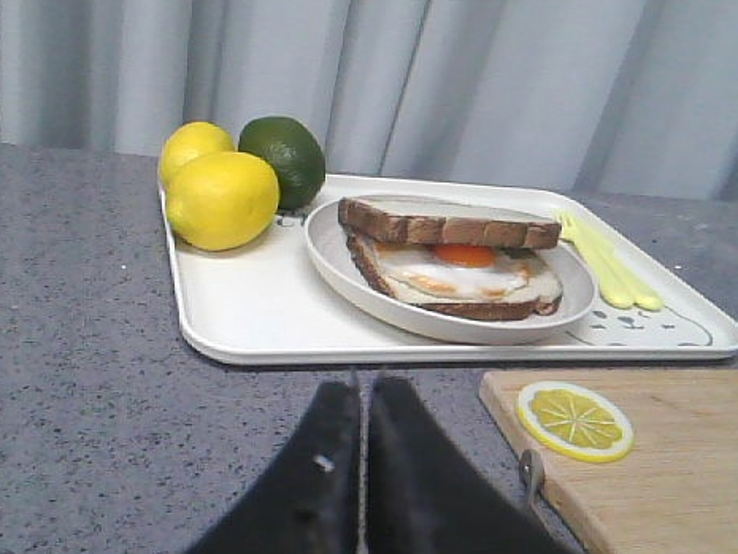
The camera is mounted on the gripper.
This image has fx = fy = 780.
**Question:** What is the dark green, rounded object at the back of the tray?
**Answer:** It looks like a lime.

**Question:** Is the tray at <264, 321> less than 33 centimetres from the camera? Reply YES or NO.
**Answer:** NO.

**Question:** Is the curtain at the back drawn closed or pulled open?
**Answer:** The curtain is drawn closed across the background.

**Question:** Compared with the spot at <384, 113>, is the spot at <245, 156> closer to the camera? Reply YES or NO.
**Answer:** YES.

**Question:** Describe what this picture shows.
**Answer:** A gripper points toward a speckled grey counter holding a white tray with an egg sandwich on a plate, yellow and green citrus fruits and pale yellow cutlery, with a lemon slice on a wooden board nearby.

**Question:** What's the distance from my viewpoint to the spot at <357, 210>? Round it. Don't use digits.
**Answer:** Fifty-three centimetres.

